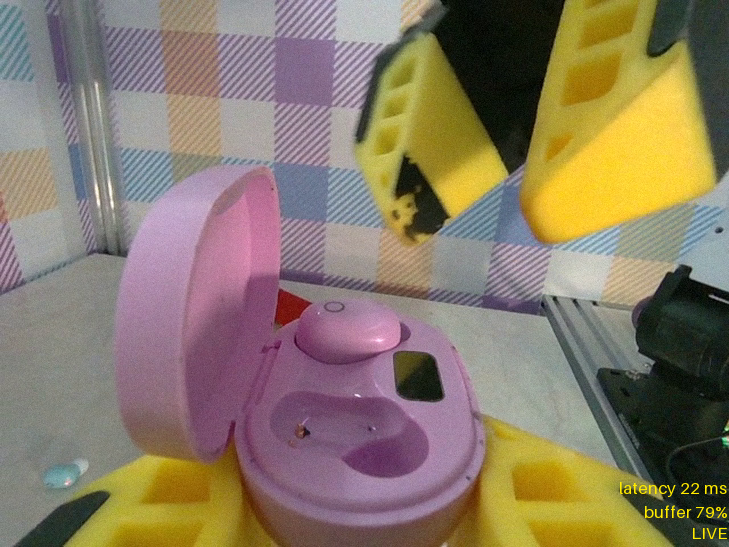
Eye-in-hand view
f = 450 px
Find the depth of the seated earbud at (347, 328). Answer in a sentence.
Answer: The camera is 8.4 cm from the seated earbud at (347, 328).
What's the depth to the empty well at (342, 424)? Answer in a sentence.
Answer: The camera is 7.2 cm from the empty well at (342, 424).
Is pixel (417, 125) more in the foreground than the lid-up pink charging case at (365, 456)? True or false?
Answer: False.
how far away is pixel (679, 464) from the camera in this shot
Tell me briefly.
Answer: Estimated at 36.3 cm.
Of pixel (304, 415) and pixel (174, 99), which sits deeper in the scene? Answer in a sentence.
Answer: Pixel (174, 99) is the farther one.
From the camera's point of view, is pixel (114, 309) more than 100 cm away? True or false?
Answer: False.
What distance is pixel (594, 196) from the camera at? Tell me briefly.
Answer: 8.8 cm or so.
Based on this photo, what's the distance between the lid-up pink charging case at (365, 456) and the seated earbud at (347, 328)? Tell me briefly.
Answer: 2.4 cm
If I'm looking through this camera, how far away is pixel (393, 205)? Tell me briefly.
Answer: Close to 12.1 cm.
